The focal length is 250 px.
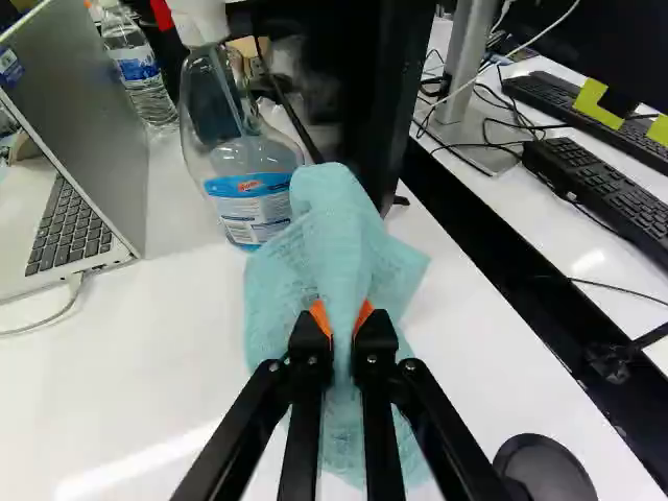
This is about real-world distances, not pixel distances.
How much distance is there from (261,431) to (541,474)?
0.241 m

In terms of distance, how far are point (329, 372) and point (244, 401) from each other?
40mm

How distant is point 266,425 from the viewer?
0.112 metres

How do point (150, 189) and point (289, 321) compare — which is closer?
point (289, 321)

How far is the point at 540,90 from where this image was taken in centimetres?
54.5

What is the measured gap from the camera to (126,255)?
1.009ft

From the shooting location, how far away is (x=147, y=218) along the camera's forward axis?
0.360 metres

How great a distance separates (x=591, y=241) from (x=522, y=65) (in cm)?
63.1

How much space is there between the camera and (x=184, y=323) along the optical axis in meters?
0.273

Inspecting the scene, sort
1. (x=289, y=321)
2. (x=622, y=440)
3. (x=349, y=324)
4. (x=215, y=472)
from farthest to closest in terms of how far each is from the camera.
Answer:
(x=622, y=440), (x=289, y=321), (x=349, y=324), (x=215, y=472)

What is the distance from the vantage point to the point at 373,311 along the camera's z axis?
14.7 cm

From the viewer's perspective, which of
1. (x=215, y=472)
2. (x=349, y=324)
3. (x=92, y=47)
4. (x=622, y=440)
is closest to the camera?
(x=215, y=472)

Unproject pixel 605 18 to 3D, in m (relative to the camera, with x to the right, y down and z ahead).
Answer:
(0.321, -0.297, 0.281)

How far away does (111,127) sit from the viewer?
0.318m

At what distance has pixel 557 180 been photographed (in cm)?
38.4

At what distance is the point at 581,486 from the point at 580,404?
0.068 metres

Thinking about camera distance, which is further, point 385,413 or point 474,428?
point 474,428

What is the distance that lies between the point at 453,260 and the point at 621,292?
0.650 feet

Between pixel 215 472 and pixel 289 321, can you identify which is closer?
pixel 215 472

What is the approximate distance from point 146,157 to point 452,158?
0.534 metres

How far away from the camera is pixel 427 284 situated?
0.303 metres

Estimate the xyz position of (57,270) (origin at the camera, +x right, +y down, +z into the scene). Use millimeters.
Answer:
(-346, 13, 291)

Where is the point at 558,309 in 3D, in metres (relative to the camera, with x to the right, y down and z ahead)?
(0.258, 0.059, 0.296)
